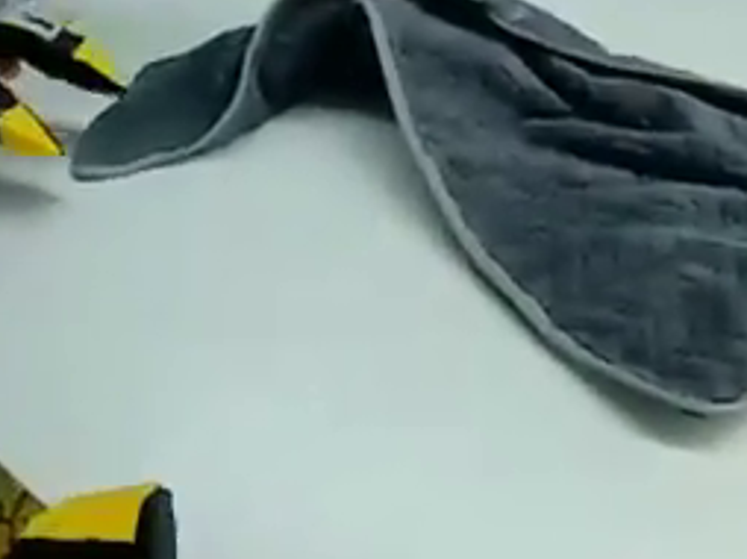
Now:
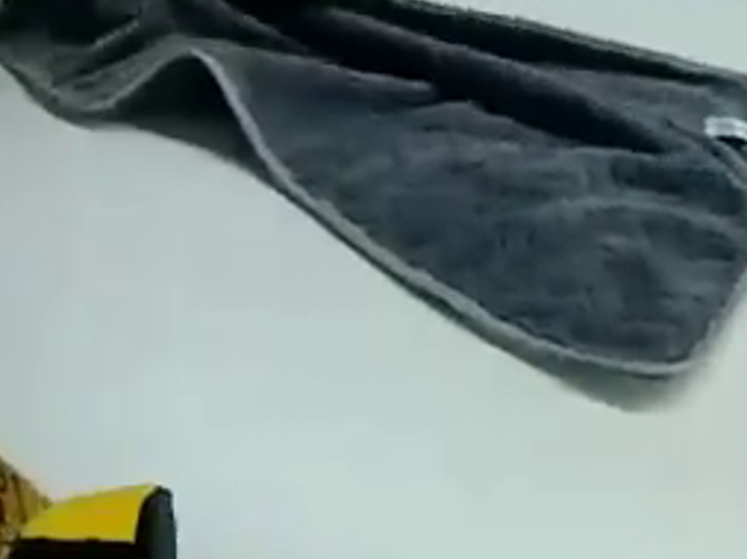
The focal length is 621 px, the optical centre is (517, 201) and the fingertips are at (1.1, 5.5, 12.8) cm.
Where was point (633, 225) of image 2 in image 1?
[725, 260]
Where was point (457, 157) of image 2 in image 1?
[564, 173]
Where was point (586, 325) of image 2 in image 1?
[642, 348]
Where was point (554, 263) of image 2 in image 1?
[629, 282]
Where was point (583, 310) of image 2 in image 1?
[644, 334]
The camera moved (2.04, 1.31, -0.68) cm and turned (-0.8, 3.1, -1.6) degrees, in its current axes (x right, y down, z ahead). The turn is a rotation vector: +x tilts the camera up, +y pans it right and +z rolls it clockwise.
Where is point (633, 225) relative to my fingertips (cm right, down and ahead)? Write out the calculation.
Match in image 1: (725, 260)
Lens distortion: too large to triangulate
Depth by eye: about 30.5 cm
Right of the camera = (x - centre x) * depth / focal length = (633 - 517) * 30.5 / 621 = 5.7 cm
Down from the camera = (y - centre y) * depth / focal length = (225 - 201) * 30.5 / 621 = 1.2 cm
Offset = (right, down, depth) - fingertips = (5.7, 1.2, 30.5) - (1.1, 5.5, 12.8) = (4.6, -4.3, 17.7) cm
Between the fingers? no
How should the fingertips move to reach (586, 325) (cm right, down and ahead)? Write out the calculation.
Match in image 1: (642, 348)
Lens distortion: too large to triangulate
Depth by eye: about 25.3 cm
Right of the camera = (x - centre x) * depth / focal length = (586 - 517) * 25.3 / 621 = 2.8 cm
Down from the camera = (y - centre y) * depth / focal length = (325 - 201) * 25.3 / 621 = 5.1 cm
Offset = (right, down, depth) - fingertips = (2.8, 5.1, 25.3) - (1.1, 5.5, 12.8) = (1.7, -0.4, 12.5) cm
Between the fingers? no
